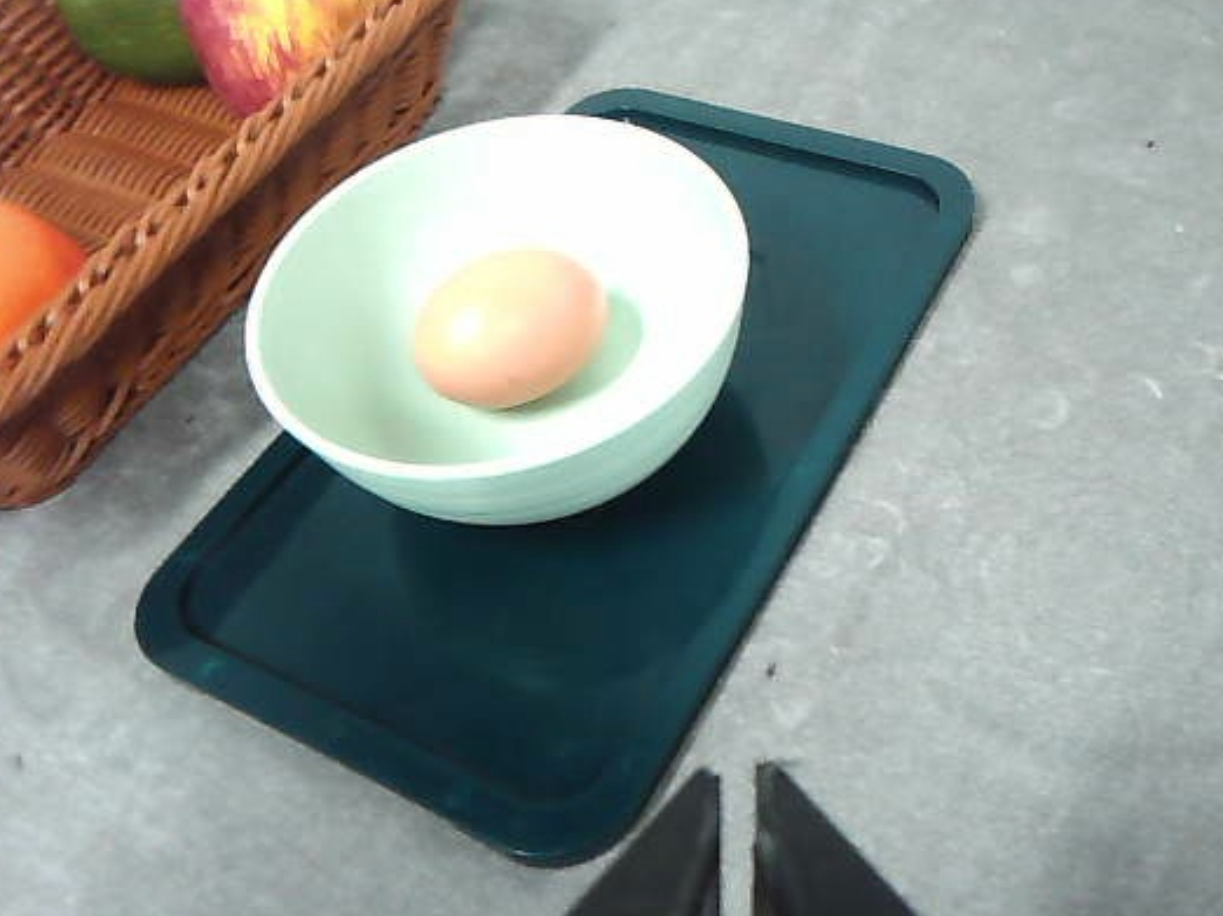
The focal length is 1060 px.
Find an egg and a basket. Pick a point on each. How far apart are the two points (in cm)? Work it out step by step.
Egg: at (509, 329), depth ≈ 29.4 cm
Basket: at (188, 186), depth ≈ 30.5 cm
Offset across the image ≈ 10.3 cm
Depth offset = 30.5 - 29.4 = 1.1 cm
Total distance = sqrt(offset across the image^2 + depth offset^2) = sqrt(10.3^2 + 1.1^2) = 10.4 cm
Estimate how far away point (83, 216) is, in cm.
39.1
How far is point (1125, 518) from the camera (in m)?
0.29
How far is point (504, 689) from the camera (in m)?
0.28
